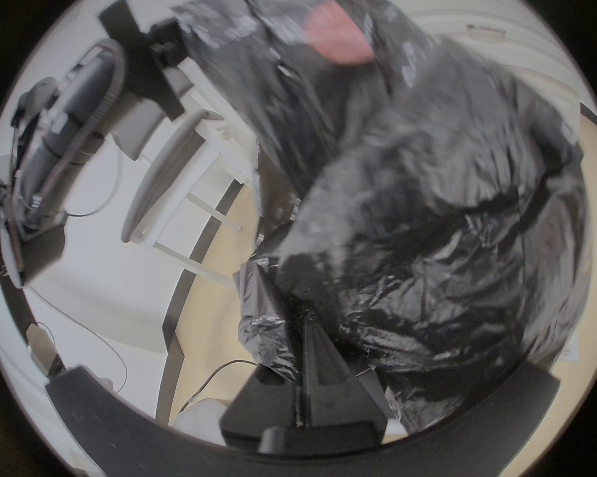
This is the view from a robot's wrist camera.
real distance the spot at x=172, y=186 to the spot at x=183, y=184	1 inch
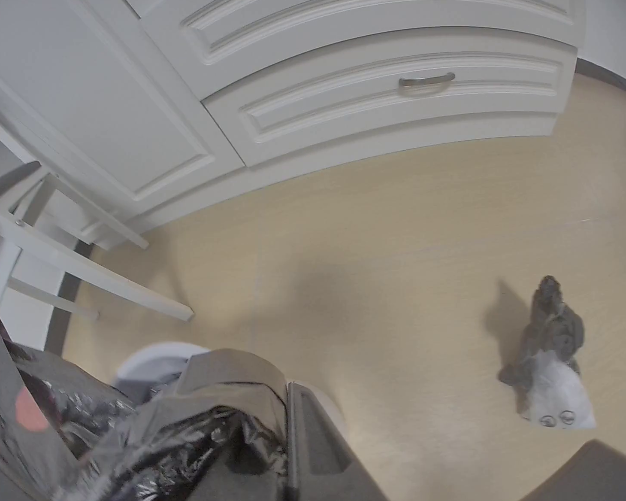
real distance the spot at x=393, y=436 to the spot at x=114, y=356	28 inches
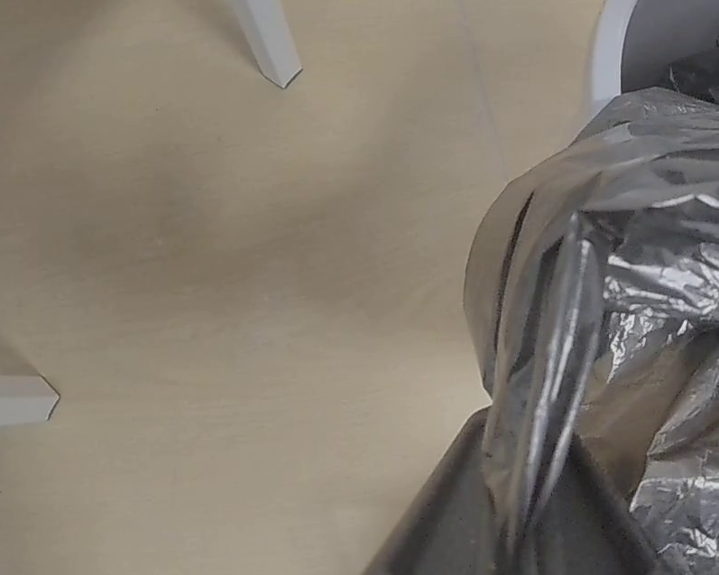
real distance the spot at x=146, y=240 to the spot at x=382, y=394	9 inches
